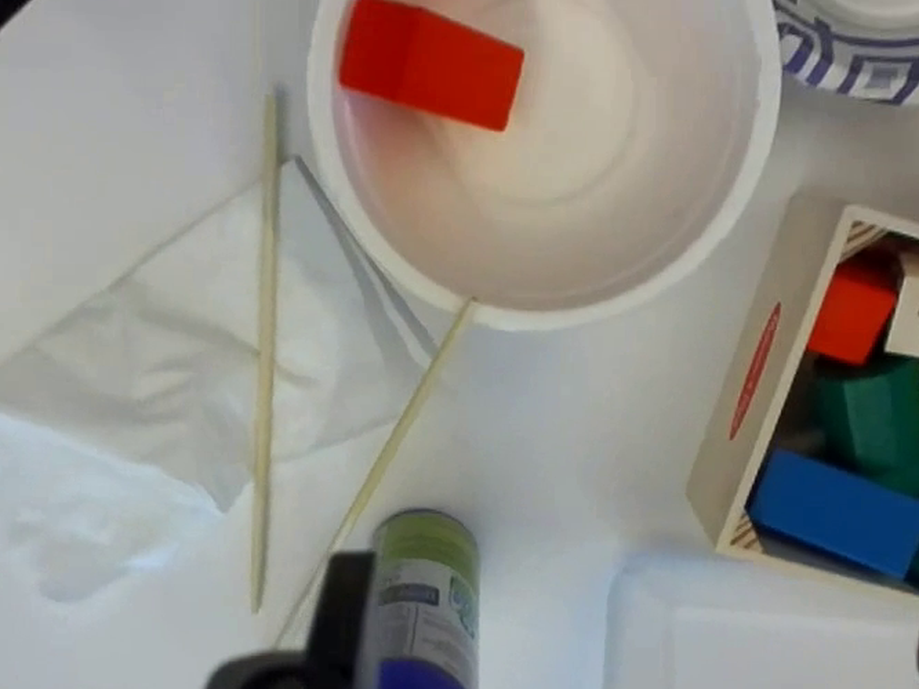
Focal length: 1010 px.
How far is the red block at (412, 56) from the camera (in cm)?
35.2
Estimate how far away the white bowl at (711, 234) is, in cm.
32.8
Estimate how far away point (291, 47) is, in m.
0.375
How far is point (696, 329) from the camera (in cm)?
41.0
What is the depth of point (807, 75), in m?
0.368
